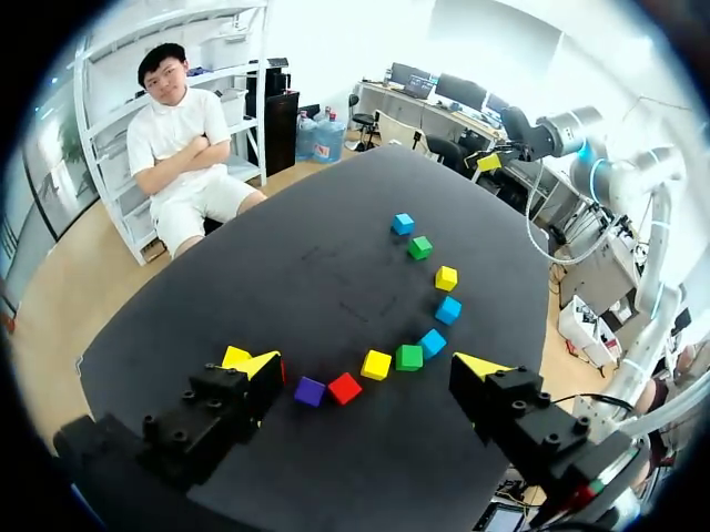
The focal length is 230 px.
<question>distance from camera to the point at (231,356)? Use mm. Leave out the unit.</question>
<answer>245</answer>
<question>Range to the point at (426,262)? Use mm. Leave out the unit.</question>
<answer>447</answer>
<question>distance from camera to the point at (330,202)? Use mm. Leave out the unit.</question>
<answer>501</answer>
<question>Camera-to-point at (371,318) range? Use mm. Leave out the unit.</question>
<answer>353</answer>
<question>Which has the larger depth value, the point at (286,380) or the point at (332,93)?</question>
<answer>point at (332,93)</answer>
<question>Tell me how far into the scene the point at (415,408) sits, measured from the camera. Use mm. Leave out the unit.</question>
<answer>278</answer>
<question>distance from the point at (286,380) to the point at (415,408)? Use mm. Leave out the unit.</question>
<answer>179</answer>
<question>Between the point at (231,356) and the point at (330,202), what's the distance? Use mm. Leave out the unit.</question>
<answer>376</answer>
